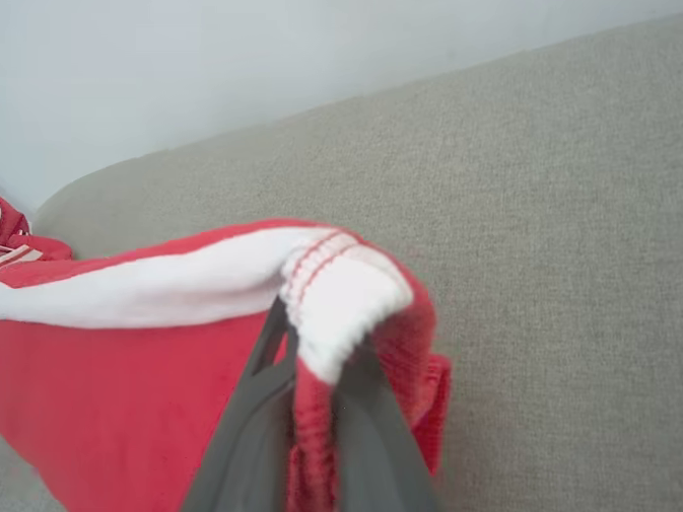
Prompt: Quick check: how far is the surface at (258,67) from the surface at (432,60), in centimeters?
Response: 20.6 centimeters

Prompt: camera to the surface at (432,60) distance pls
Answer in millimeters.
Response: 524 millimeters

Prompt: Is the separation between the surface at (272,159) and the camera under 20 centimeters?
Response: no

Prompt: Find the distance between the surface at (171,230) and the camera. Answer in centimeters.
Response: 38.4 centimeters

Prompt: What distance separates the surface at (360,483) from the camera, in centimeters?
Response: 6.3 centimeters

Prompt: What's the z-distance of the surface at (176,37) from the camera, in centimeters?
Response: 57.9 centimeters

